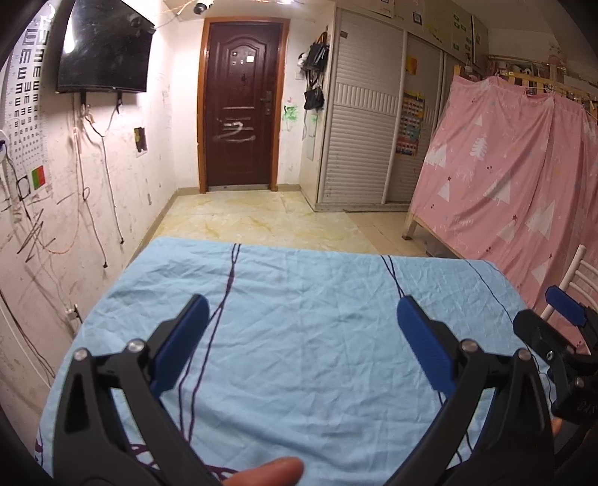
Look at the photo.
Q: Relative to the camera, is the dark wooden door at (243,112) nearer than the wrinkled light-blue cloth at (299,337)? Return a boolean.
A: False
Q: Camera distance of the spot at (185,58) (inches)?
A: 63.2 inches
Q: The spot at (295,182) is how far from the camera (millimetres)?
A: 2685 millimetres
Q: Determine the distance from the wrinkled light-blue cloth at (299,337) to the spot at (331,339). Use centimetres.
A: 2.9 centimetres
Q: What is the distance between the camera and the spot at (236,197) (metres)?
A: 2.404 metres
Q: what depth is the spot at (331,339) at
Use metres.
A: 0.194 metres
